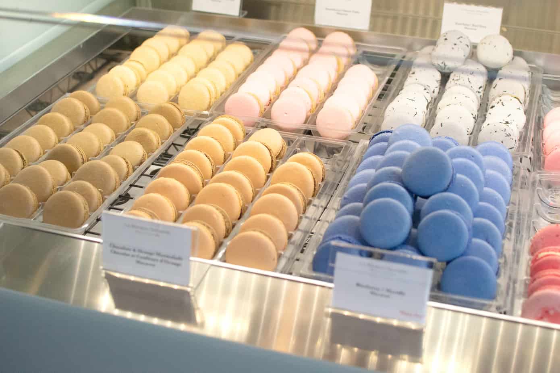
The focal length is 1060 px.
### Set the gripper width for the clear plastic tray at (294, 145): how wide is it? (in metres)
0.145 metres.

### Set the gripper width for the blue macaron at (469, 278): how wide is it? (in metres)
0.047 metres.

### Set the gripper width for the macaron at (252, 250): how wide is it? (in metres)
0.044 metres.

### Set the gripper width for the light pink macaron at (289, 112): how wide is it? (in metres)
0.040 metres.

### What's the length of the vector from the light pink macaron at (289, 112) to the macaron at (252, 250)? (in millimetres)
317 millimetres.

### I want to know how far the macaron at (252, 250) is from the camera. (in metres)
0.919 metres.

